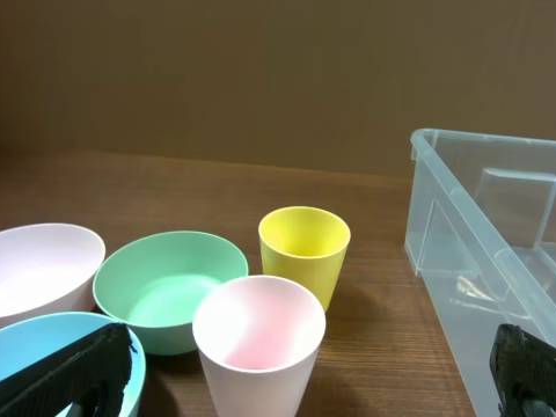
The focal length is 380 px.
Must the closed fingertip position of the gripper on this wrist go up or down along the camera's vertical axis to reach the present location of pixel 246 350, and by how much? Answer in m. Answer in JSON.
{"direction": "down", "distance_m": 0.069}

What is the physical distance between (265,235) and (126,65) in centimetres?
40.0

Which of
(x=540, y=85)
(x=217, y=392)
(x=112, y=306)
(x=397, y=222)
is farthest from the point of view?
(x=540, y=85)

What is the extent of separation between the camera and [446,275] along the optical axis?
30.3 cm

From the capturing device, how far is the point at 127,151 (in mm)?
638

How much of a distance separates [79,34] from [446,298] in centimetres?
58.8

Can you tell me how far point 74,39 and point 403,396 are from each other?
0.613 metres

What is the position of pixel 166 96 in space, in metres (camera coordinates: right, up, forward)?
(-0.168, 0.169, 0.588)

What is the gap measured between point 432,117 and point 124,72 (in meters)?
0.469

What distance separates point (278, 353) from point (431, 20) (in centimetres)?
47.7

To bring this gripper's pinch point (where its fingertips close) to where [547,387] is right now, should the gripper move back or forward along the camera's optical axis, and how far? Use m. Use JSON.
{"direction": "back", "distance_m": 0.026}

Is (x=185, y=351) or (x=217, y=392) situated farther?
(x=185, y=351)

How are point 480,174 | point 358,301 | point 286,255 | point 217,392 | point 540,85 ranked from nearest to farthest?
point 217,392, point 286,255, point 358,301, point 480,174, point 540,85

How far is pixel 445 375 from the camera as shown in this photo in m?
0.285

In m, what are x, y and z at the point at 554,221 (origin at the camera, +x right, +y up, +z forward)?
(0.337, -0.016, 0.426)

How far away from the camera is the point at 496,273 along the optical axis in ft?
0.686

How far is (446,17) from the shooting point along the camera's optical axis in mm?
493

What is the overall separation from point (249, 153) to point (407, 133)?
254mm

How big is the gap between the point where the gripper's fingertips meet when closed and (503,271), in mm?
160

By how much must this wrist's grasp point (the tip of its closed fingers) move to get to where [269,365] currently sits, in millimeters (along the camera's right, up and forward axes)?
(-14, -82, 185)

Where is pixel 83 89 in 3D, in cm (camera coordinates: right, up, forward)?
(-29.1, 17.9, 59.5)

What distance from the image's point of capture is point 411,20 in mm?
500

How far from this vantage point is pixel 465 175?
0.423 meters

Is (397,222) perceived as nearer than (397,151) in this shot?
Yes

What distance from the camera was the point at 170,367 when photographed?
28.8cm

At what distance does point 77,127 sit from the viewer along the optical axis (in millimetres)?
626
